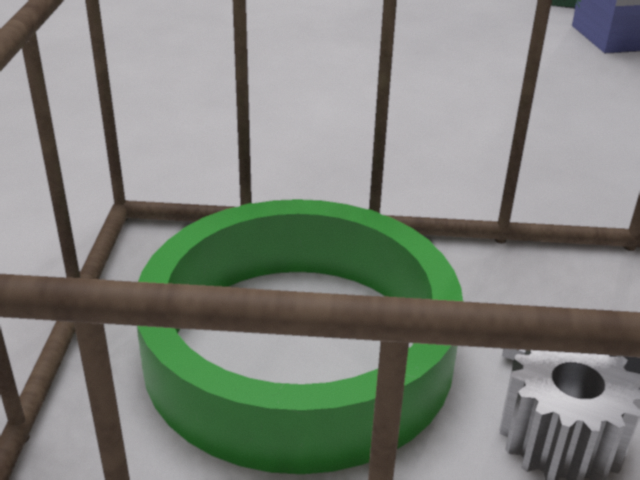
depth at the gear located at (567, 422) ... 8.0 in
spatial distance the gear located at (567, 422) to the spot at pixel (561, 310) ... 3.7 in
the spot at pixel (174, 308) depth from viewpoint ... 4.7 in
the spot at pixel (634, 313) range from camera ... 4.7 in
range to the spot at pixel (271, 206) ... 10.8 in
the spot at pixel (195, 135) vs the spot at pixel (561, 310) nearer ... The spot at pixel (561, 310)
estimated depth of the spot at pixel (164, 213) ... 11.9 in
camera depth of the spot at pixel (357, 470) ... 8.6 in
